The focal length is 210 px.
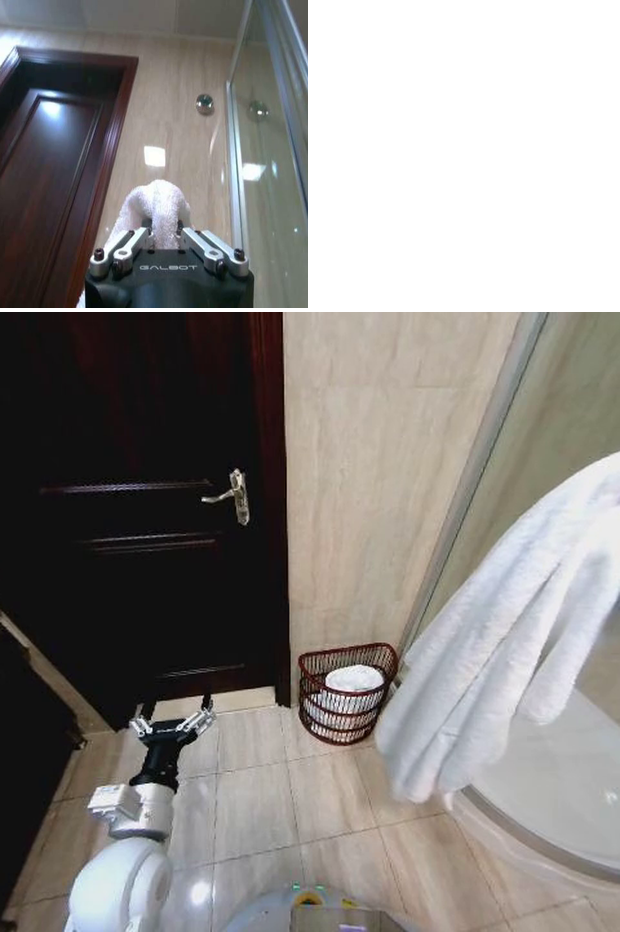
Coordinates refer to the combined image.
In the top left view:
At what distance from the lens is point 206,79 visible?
1190 millimetres

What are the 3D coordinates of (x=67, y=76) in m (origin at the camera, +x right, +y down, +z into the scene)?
(-0.545, -0.364, 1.300)

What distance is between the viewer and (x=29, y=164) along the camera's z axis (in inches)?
41.72

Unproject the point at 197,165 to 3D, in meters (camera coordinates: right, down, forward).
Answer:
(0.190, 0.039, 0.919)

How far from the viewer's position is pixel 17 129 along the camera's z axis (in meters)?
1.171

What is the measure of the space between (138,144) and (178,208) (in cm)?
78.7

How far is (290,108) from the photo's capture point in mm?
534

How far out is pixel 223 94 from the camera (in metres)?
1.132

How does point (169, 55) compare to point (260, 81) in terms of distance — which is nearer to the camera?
point (260, 81)

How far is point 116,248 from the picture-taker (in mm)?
142

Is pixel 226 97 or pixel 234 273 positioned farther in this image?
pixel 226 97

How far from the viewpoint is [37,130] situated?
116.9cm

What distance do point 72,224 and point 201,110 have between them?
0.738 m

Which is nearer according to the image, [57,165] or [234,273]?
[234,273]

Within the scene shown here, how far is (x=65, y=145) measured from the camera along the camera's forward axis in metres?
1.113

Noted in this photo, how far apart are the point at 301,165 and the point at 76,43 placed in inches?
53.99

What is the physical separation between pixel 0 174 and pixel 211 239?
1.197 m
